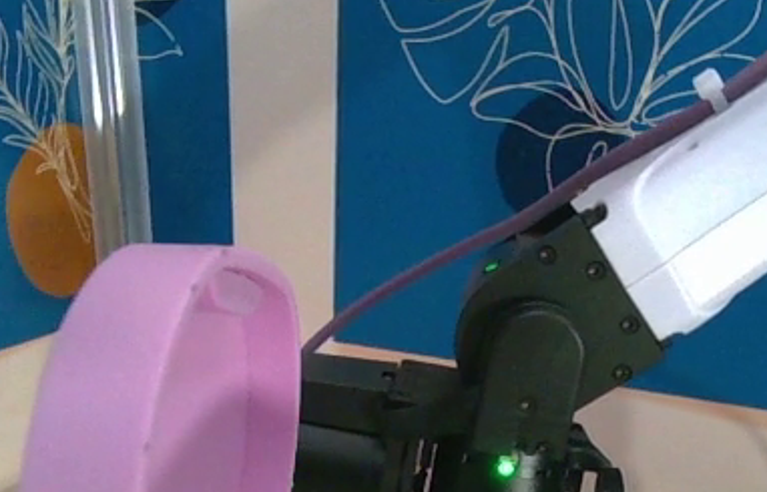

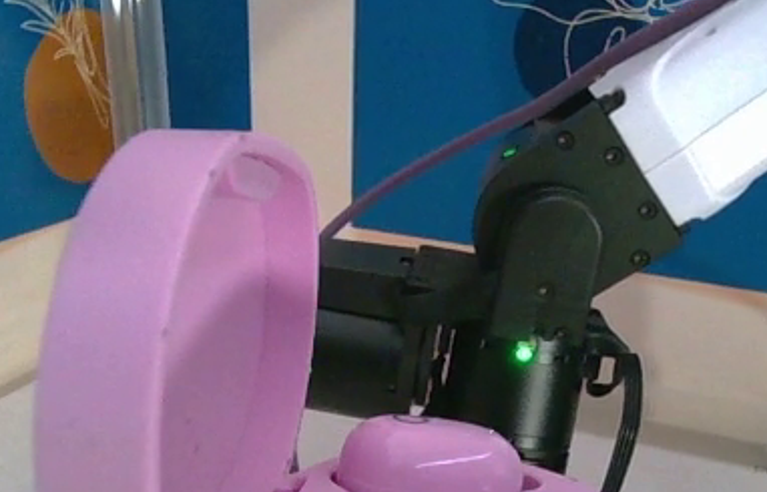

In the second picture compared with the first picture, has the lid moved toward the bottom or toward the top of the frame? Toward the top.
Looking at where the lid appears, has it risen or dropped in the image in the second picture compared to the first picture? Risen.
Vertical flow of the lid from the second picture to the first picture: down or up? Down.
